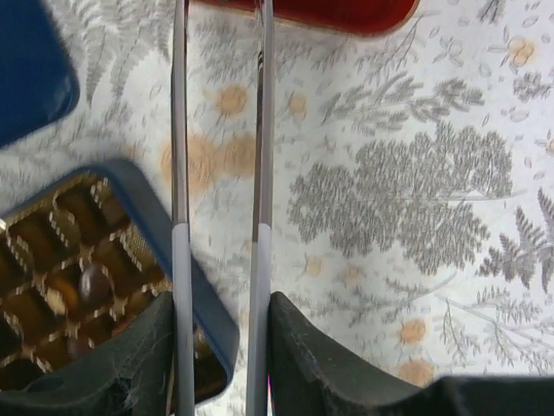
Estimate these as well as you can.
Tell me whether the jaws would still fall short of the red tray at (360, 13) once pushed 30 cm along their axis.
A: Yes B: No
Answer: B
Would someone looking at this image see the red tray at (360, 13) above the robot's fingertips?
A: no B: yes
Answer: B
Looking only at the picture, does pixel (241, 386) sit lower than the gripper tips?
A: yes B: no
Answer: A
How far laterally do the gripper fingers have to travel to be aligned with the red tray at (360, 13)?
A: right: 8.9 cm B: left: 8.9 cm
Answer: A
